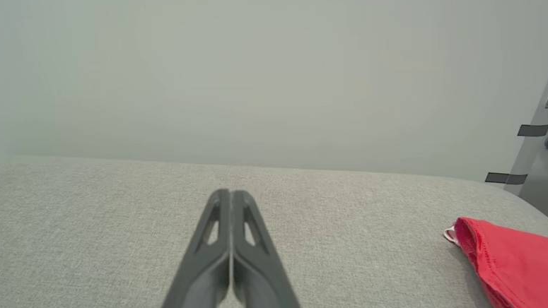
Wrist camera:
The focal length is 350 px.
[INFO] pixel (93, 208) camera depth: 14.1 in.
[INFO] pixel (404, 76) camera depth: 24.8 in.
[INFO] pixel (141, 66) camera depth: 25.6 in.
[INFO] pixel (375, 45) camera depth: 24.1 in.
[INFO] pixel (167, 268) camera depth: 11.4 in.
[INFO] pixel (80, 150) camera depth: 29.5 in.
